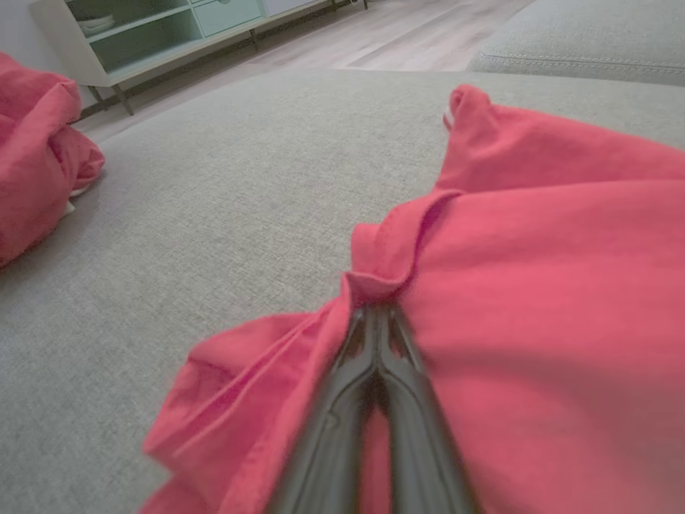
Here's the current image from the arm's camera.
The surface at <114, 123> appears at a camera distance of 1.78m.
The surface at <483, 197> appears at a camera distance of 0.10m.
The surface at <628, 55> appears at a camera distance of 0.36m.
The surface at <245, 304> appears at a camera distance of 0.14m.
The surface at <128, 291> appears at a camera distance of 0.16m.
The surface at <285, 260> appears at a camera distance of 0.15m.
